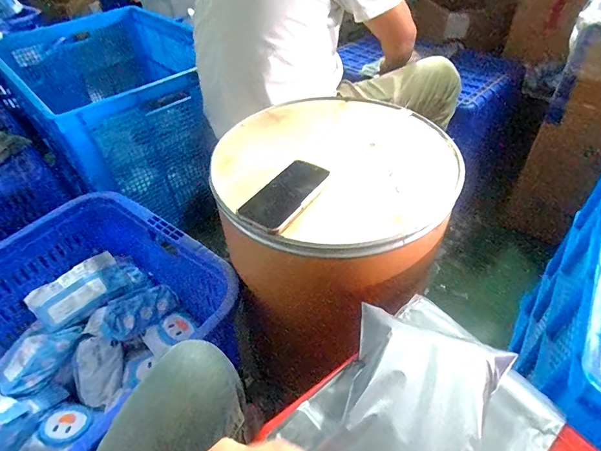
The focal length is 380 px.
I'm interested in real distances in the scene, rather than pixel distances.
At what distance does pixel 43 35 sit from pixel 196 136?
1.055 metres

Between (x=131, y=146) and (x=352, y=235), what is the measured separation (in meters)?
0.921

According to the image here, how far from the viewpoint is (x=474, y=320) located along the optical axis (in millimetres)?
1054

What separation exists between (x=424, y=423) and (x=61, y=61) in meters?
2.269

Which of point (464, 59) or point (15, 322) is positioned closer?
point (15, 322)

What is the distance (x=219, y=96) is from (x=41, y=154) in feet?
1.865

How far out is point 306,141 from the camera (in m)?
0.692

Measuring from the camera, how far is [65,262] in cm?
91.0

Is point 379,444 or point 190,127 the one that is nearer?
point 379,444

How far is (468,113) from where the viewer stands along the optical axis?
3.855 ft

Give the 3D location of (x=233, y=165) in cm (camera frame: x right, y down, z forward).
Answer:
(-11.2, -10.0, 63.2)

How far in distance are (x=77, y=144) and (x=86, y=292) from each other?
0.460 meters

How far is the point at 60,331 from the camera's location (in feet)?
2.835

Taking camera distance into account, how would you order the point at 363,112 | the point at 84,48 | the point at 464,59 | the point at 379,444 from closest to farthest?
the point at 379,444 → the point at 363,112 → the point at 464,59 → the point at 84,48

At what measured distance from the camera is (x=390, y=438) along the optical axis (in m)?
0.302

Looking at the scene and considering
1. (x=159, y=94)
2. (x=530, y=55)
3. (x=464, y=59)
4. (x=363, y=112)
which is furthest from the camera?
(x=530, y=55)

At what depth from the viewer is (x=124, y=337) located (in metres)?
0.887

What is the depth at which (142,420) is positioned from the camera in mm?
396

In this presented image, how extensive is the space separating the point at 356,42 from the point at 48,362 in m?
1.553

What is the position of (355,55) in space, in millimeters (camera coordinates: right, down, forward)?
(224, -689, 1529)

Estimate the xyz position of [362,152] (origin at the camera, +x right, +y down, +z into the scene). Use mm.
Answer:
(108, -127, 650)

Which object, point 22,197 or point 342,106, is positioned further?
point 22,197

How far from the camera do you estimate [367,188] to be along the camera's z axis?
1.865ft
